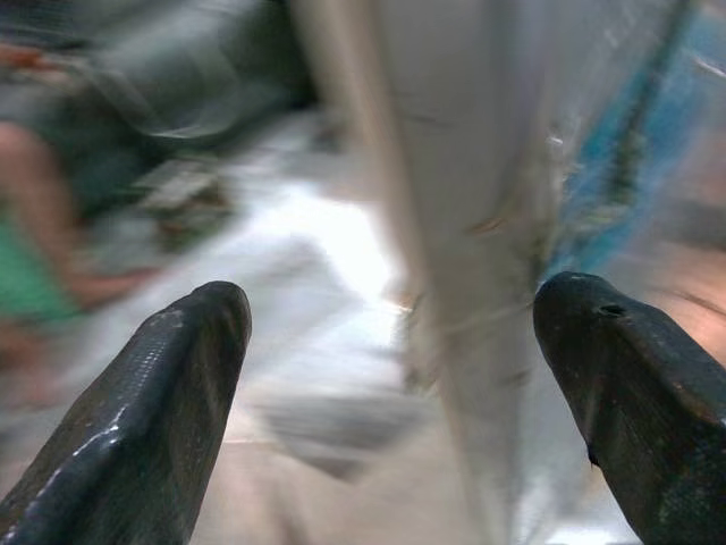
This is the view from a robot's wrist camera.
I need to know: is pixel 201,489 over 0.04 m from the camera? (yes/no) Yes
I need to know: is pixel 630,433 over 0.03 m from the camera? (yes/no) Yes
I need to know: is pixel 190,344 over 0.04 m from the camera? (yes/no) Yes
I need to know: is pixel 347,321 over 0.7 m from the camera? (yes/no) Yes
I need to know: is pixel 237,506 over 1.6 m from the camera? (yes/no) No
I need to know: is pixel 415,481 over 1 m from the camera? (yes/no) No
